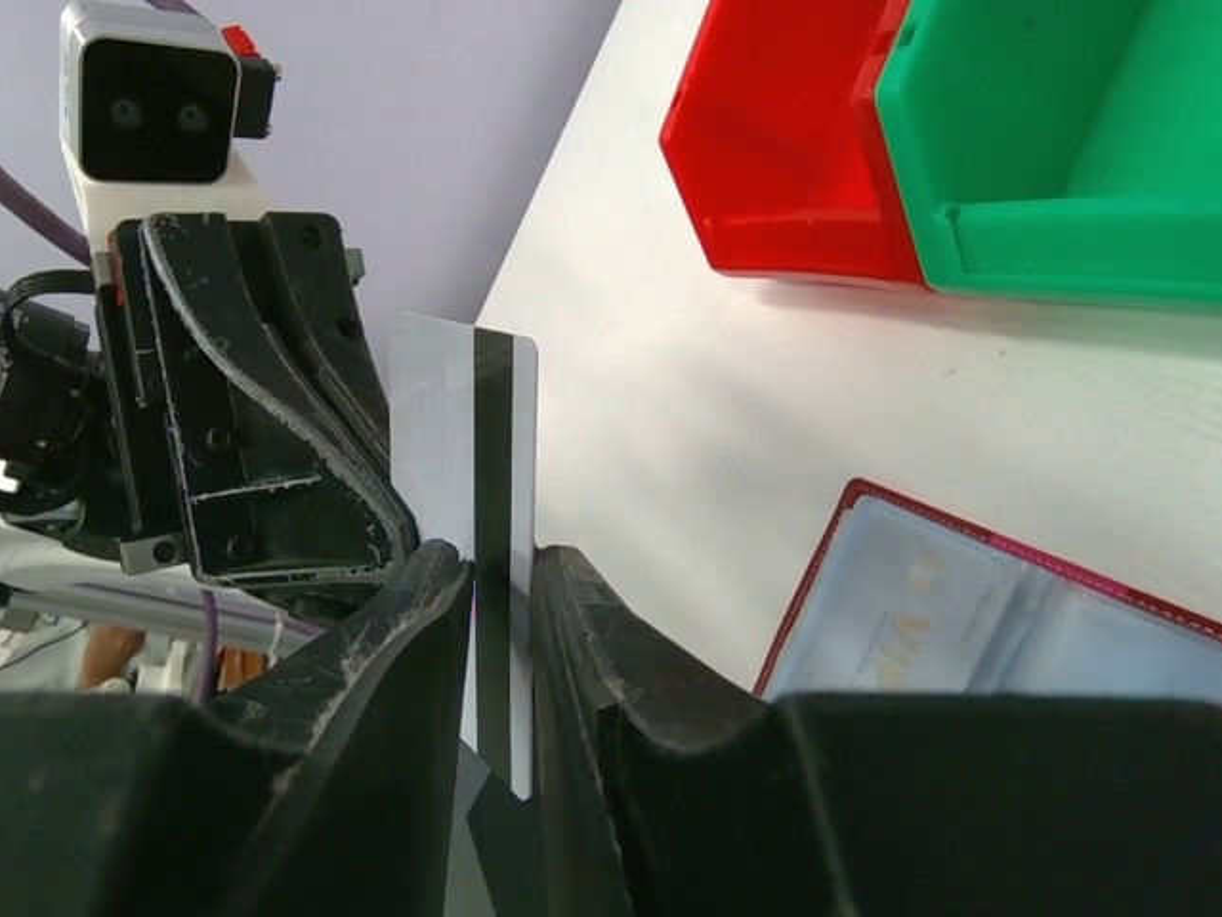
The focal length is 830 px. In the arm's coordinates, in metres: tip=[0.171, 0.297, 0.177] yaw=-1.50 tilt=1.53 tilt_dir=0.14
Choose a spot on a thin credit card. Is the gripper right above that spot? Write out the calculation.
Thin credit card: pixel (464, 371)
Where the gripper would land: (1060, 710)
Error right in the image ≈ 0.015 m (measured parallel to the ground, though from here the point appears left of the landing spot)
Error up in the image ≈ 0.026 m
Image right, in the arm's axes = (cos(yaw), sin(yaw)) = (cos(-1.50), sin(-1.50)) = (0.071, -0.997)
Image up, in the arm's axes = (-sin(yaw), cos(yaw)) = (0.997, 0.071)
Move = error right · image right + error up · image up = 0.015 · (0.071, -0.997) + 0.026 · (0.997, 0.071) = (0.027, -0.013) m
Target = tip + move = (0.171, 0.297) + (0.027, -0.013) = (0.198, 0.284) m
Length of the move = √(0.027² + (-0.013)²) = 0.030 m
Lined up (within 0.02 m)? 0.030 ≥ 0.02, so no
